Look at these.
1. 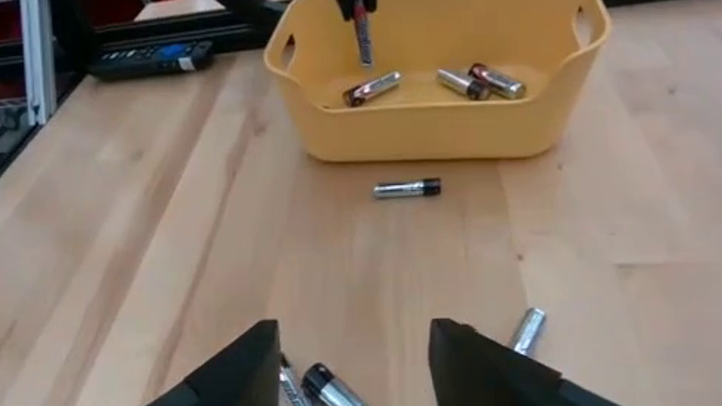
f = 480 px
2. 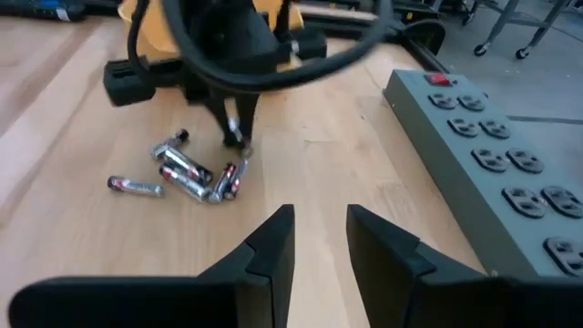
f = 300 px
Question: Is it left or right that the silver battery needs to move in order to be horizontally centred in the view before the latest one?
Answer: left

